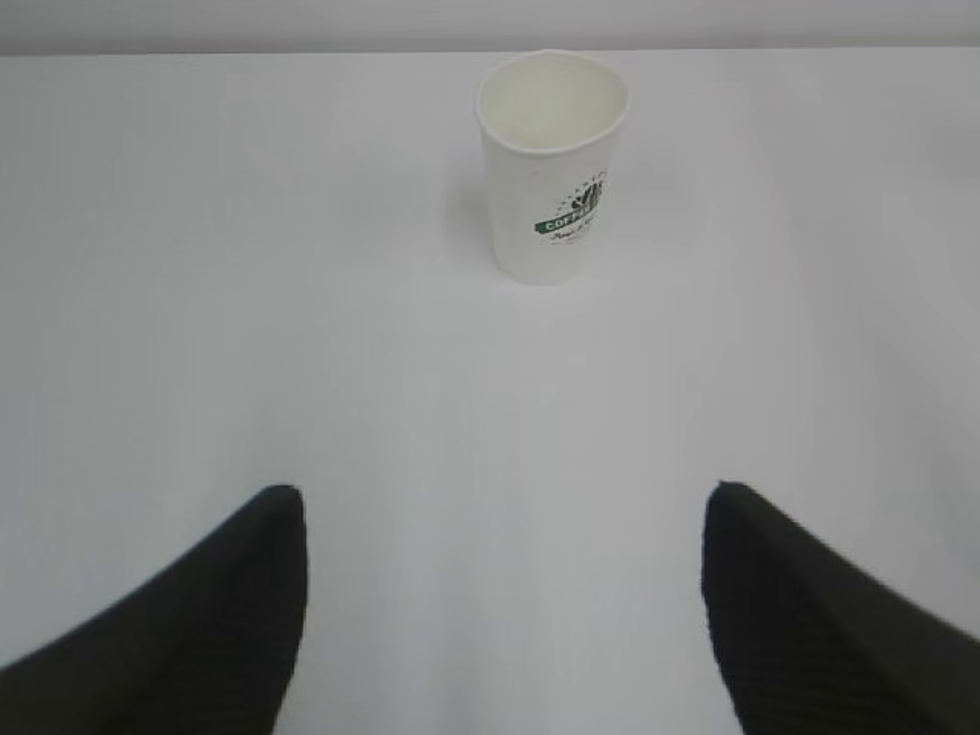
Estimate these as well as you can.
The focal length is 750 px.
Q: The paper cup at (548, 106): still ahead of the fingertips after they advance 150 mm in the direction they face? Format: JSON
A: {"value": true}
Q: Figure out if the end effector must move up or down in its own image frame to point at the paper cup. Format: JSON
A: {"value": "up"}
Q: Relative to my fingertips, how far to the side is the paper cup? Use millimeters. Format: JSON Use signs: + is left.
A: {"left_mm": -30}
